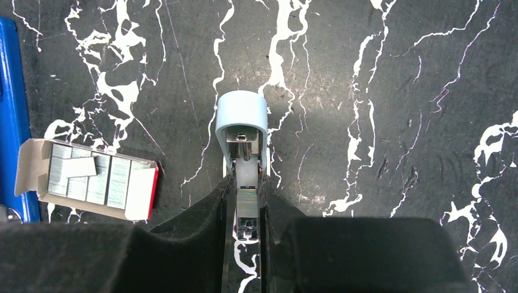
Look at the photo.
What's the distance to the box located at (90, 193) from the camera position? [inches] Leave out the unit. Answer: 6.9
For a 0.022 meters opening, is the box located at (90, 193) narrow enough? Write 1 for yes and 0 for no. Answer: 0
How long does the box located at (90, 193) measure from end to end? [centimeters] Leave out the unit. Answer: 8.2
